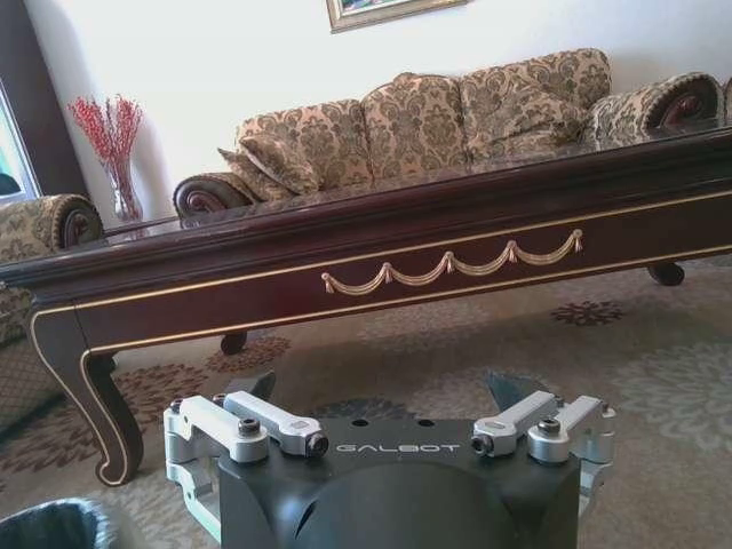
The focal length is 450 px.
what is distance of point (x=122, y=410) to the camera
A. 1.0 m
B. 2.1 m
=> A. 1.0 m
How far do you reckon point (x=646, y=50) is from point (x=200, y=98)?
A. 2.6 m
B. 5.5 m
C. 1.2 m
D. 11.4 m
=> A. 2.6 m
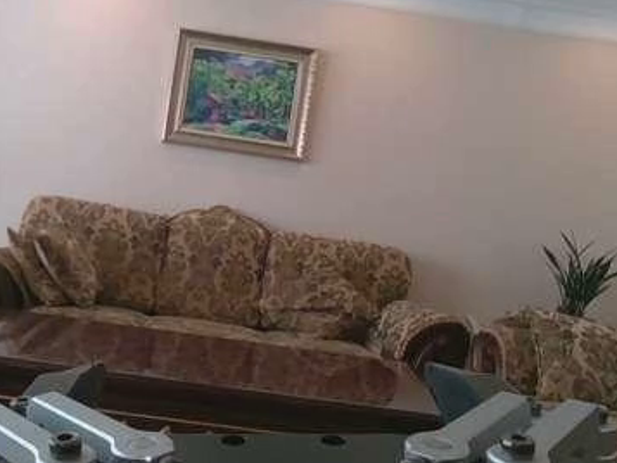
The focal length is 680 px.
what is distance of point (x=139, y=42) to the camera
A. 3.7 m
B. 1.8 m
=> A. 3.7 m
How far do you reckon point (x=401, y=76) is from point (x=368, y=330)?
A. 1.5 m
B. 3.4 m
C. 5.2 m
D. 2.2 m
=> A. 1.5 m
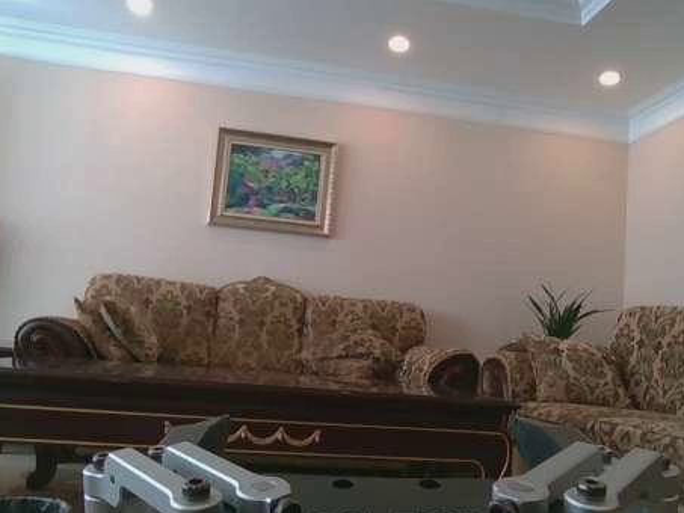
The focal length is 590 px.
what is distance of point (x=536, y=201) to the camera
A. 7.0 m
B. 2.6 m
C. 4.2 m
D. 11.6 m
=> C. 4.2 m
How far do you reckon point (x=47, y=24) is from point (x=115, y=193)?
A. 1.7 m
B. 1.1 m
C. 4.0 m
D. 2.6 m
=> B. 1.1 m
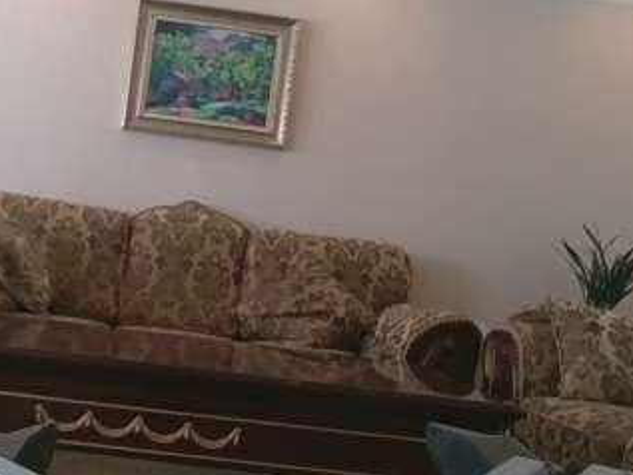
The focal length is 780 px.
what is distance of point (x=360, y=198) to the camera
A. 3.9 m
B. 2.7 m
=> A. 3.9 m
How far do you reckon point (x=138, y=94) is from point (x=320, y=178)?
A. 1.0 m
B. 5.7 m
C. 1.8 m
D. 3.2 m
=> A. 1.0 m
